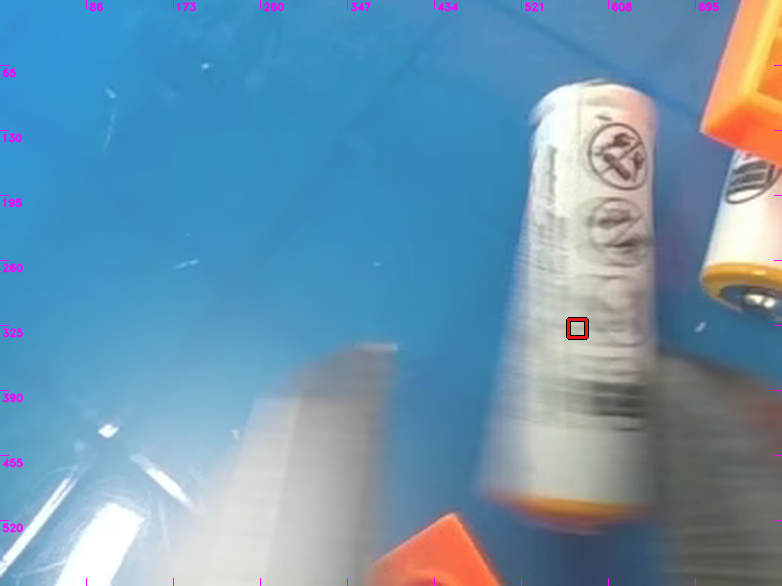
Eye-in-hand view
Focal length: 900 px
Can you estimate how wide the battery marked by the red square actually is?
0.6 inches
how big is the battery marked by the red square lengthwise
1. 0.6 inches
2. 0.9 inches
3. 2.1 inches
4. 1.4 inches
3. 2.1 inches
